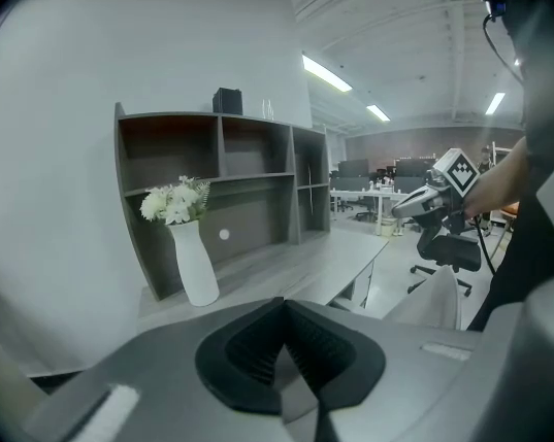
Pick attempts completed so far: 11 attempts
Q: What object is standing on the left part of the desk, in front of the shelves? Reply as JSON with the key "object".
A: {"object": "vase of flowers"}
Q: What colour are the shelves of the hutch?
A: The shelves are grey.
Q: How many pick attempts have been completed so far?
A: So far, 11 attempts have been completed.
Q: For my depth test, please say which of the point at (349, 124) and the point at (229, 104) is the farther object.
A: Seen from the camera, of the point at (349, 124) and the point at (229, 104) the further one is the point at (349, 124).
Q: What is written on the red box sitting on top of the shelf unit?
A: The box is black, not red.
